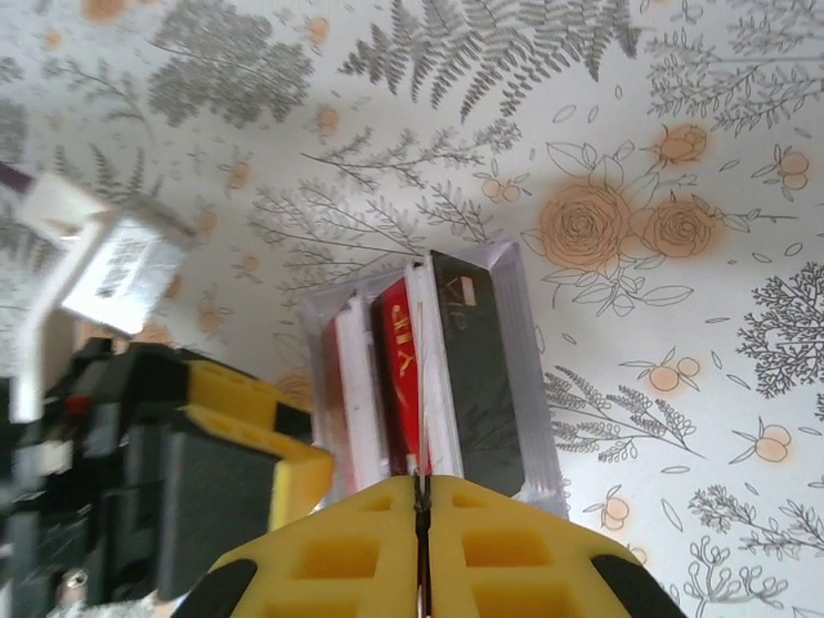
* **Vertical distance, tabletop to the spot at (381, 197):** 0.0 centimeters
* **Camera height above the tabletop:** 24.2 centimeters
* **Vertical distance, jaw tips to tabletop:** 14.9 centimeters
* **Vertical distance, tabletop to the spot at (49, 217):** 12.1 centimeters
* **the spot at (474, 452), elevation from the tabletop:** 7.3 centimeters
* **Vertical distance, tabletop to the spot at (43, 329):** 13.2 centimeters
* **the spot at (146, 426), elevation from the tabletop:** 11.5 centimeters
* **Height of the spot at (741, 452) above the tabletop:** 0.0 centimeters
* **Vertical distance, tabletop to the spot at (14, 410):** 12.5 centimeters
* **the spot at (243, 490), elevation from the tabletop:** 9.5 centimeters
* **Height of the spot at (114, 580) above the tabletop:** 10.7 centimeters
